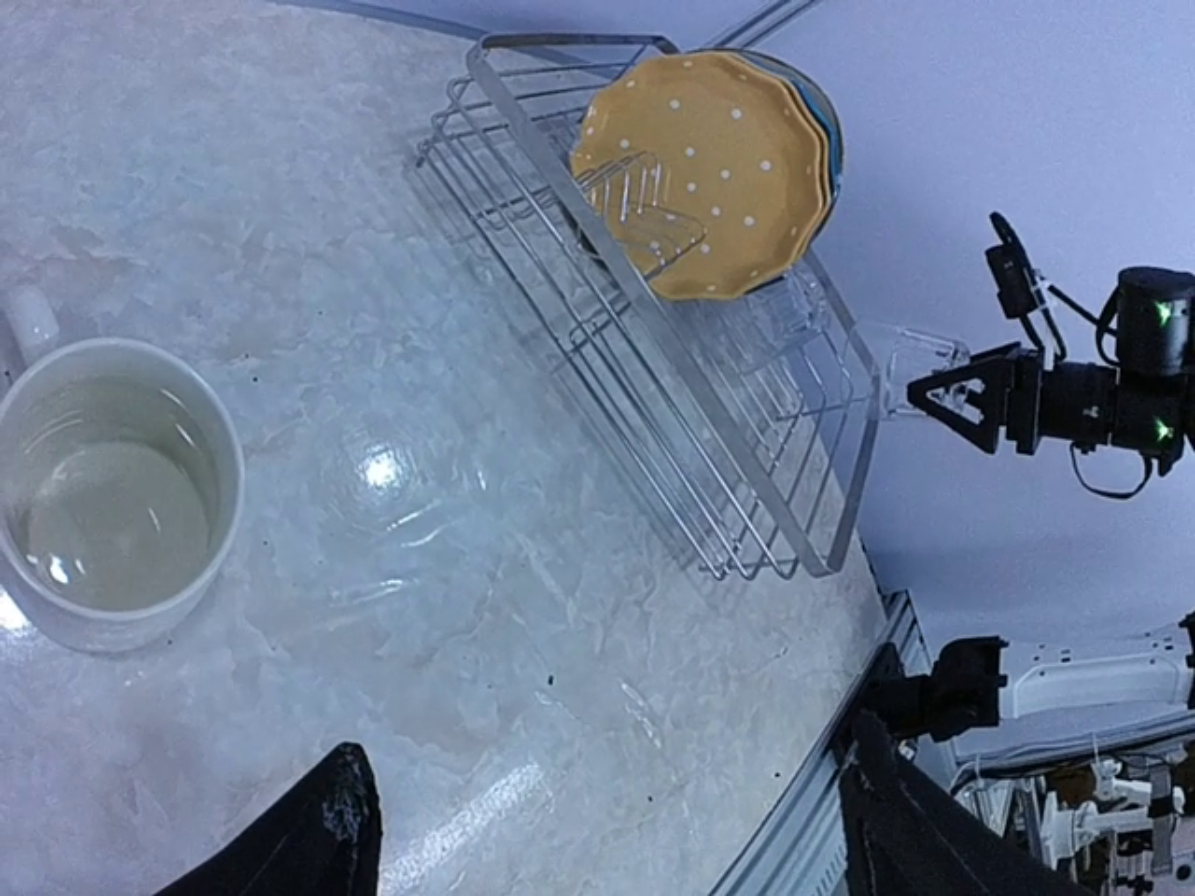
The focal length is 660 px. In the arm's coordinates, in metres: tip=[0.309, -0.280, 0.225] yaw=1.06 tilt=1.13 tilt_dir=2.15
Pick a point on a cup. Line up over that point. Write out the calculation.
Cup: pixel (122, 465)
Spot straight below the gripper: (249, 744)
Error right in the image ≈ -0.078 m
Error up in the image ≈ 0.102 m
Image right, in the arm's axes = (cos(yaw), sin(yaw)) = (cos(1.06), sin(1.06)) = (0.489, 0.872)
Image up, in the arm's axes = (-sin(yaw), cos(yaw)) = (-0.872, 0.489)
Move = error right × image right + error up × image up = -0.078 × (0.489, 0.872) + 0.102 × (-0.872, 0.489) = (-0.127, -0.018) m
Target = tip + move = (0.309, -0.280) + (-0.127, -0.018) = (0.182, -0.298) m
Distance to move = √((-0.127)² + (-0.018)²) = 0.128 m
Lined up before moving (within 0.02 m)? 0.128 ≥ 0.02, so no
